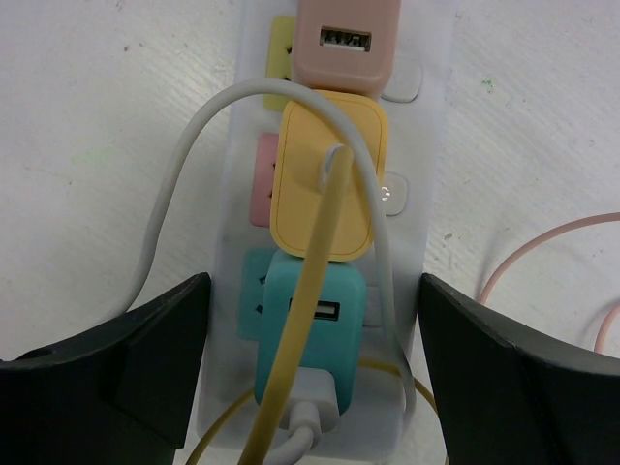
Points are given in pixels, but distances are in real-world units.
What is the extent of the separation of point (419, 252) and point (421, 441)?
3.66 inches

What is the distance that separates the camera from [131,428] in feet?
0.275

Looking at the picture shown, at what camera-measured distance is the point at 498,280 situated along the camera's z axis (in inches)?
6.81

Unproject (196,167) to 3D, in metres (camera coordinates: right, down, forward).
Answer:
(-0.053, -0.031, 0.165)

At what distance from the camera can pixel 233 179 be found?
0.141 m

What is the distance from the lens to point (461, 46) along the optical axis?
0.169m

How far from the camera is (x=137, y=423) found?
87 mm

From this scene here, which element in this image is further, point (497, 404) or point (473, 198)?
point (473, 198)

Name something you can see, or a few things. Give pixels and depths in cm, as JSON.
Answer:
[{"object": "socket", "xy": [438, 127], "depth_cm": 14.6}]

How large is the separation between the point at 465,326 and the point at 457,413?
0.027 m

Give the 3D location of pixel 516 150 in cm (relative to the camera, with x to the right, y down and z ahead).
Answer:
(9.0, -4.0, 17.1)

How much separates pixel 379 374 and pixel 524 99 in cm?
13.7

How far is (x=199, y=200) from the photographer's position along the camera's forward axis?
0.166m

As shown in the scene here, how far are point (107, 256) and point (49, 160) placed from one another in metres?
0.048

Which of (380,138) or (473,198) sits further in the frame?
(473,198)

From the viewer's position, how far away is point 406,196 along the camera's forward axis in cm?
14.5

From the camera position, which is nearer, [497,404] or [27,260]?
[497,404]

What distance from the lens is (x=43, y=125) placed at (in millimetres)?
162
